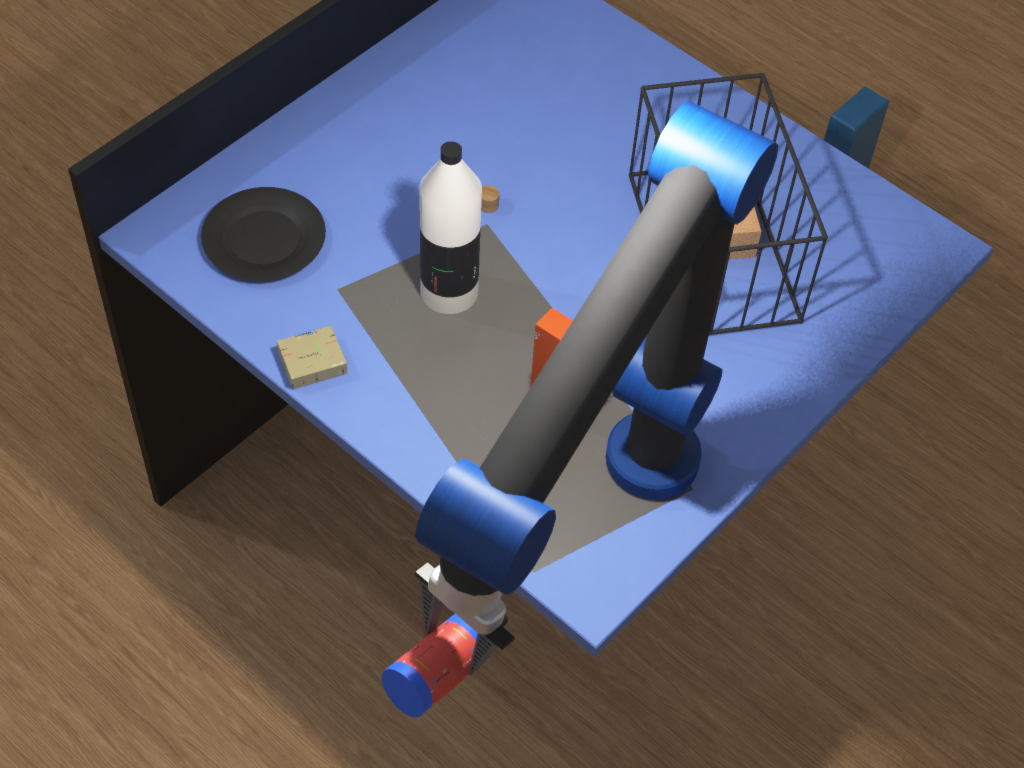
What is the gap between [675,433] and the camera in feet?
7.401

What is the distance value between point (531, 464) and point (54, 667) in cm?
159.2

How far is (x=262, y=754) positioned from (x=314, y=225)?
0.967 m

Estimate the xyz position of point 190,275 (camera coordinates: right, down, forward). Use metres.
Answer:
(-0.489, -0.165, 2.539)

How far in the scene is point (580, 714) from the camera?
2996mm

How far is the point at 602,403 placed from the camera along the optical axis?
178.2 centimetres

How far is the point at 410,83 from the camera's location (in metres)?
2.796

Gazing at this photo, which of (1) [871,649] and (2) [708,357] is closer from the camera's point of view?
(2) [708,357]

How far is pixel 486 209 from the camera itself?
8.626 feet

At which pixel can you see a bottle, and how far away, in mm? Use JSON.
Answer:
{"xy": [431, 667], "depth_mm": 1861}

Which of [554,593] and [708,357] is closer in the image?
[554,593]

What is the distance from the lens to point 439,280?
2.454 m

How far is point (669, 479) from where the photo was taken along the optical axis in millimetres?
2317

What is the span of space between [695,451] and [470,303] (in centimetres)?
42.3

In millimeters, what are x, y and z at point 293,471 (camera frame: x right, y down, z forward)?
(-428, 172, 3272)

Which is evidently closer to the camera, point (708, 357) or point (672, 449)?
point (672, 449)

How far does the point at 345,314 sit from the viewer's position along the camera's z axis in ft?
8.226

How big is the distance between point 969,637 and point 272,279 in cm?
149.4
